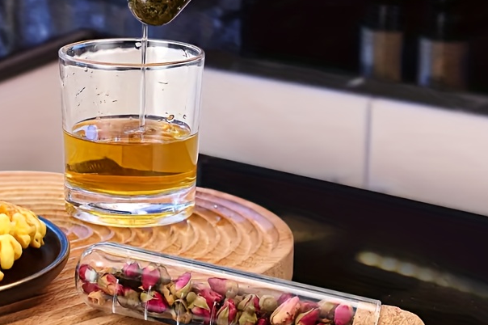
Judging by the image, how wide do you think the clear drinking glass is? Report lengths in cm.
6.9 cm

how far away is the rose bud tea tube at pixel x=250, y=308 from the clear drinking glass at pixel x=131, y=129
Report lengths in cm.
16.8 cm

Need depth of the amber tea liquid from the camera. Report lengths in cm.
86.8 cm

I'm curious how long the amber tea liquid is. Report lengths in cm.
6.7 cm

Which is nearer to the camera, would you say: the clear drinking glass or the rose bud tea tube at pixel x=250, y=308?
The rose bud tea tube

